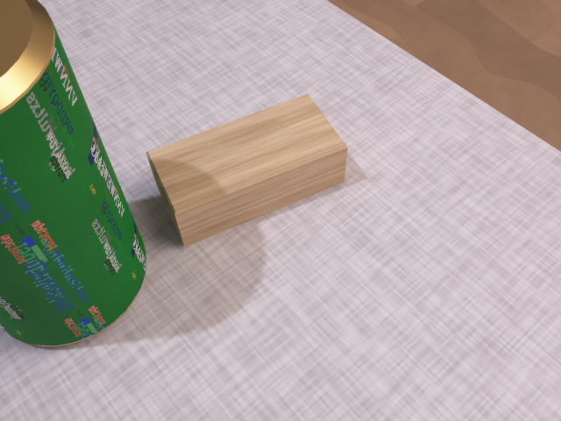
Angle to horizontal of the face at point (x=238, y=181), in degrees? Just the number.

0

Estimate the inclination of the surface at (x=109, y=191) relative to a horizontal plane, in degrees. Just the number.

90

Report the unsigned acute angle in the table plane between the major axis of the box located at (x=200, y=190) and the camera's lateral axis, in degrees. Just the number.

26

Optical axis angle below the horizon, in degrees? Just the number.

55

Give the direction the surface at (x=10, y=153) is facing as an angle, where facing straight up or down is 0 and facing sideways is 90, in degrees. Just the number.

90

